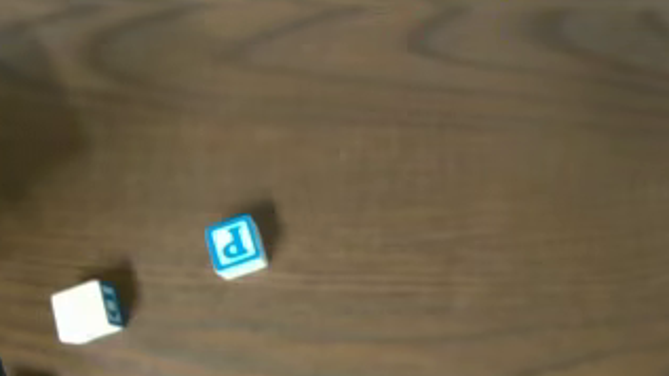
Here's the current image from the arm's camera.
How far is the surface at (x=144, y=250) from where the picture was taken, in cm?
46.2 cm
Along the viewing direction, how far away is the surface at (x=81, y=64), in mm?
504 mm
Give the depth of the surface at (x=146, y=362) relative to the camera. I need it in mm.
442 mm
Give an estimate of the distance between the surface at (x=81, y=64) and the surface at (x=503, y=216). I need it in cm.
32.3 cm
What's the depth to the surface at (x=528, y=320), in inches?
17.1 in
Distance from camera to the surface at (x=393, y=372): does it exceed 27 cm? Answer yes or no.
yes
